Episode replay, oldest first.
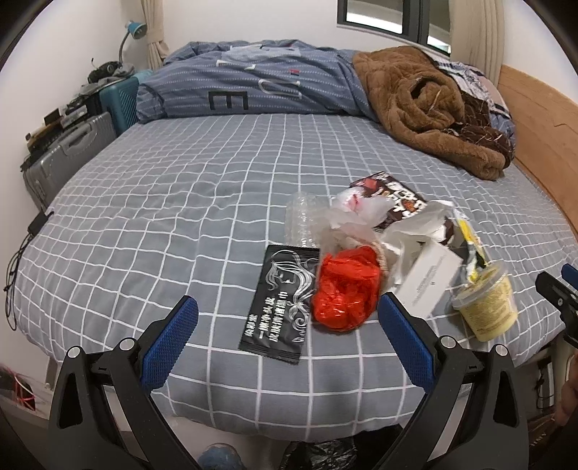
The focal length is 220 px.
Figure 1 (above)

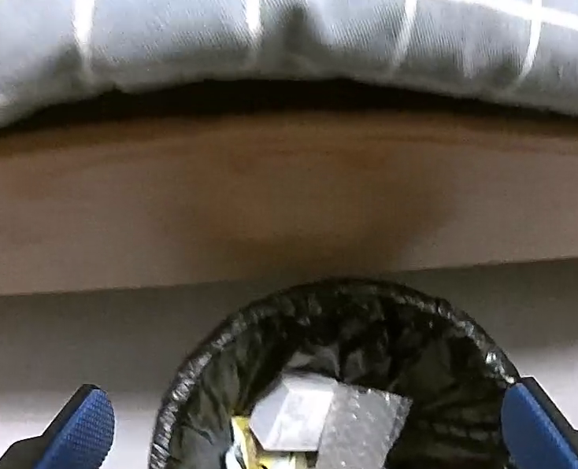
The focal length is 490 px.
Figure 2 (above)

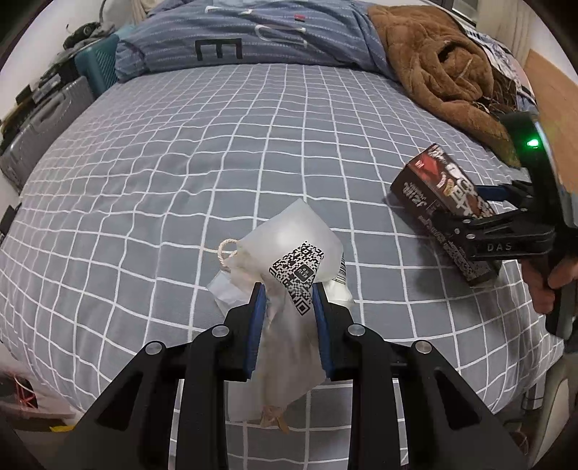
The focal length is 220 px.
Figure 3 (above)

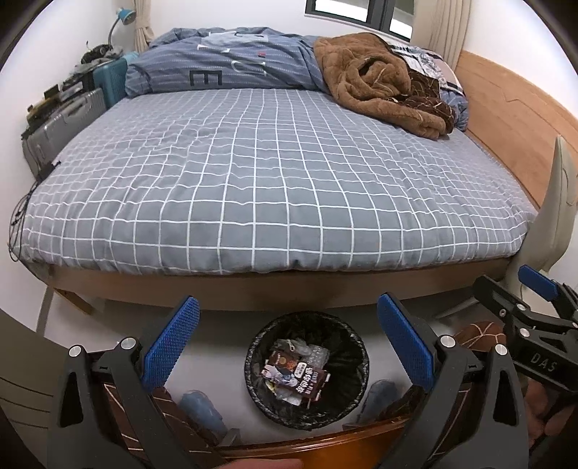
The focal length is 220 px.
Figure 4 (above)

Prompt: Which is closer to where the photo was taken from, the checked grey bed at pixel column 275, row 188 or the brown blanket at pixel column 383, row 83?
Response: The checked grey bed.

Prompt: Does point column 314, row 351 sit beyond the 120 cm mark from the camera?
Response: Nope.

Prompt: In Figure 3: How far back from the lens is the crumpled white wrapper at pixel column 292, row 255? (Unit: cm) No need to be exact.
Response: 12 cm.

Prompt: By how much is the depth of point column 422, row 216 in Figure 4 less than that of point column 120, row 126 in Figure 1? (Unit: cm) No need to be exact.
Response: 34 cm.

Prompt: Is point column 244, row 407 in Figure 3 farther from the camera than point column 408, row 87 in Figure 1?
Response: Nope.

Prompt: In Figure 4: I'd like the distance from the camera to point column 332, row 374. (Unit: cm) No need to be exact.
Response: 53 cm.

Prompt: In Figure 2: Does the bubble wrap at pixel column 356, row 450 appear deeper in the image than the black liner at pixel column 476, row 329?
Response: Yep.

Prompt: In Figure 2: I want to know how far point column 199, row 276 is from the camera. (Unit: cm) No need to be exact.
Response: 33 cm.

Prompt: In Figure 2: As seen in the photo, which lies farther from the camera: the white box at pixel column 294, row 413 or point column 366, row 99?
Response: The white box at pixel column 294, row 413.

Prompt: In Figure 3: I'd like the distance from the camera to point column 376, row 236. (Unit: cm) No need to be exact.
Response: 22 cm.

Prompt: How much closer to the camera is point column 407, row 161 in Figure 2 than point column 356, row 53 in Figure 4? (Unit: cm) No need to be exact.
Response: 49 cm.

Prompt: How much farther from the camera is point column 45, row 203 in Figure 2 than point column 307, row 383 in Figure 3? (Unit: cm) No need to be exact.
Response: 12 cm.

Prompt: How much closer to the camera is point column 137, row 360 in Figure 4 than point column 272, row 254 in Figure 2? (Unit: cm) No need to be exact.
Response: 25 cm.

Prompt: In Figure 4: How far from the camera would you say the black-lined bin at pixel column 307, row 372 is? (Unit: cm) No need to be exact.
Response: 50 cm.

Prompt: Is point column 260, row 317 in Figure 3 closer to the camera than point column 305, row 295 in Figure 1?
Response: Yep.

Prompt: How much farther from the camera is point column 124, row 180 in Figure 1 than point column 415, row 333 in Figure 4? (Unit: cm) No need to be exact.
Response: 34 cm.

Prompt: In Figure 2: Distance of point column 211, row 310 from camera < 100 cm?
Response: Yep.

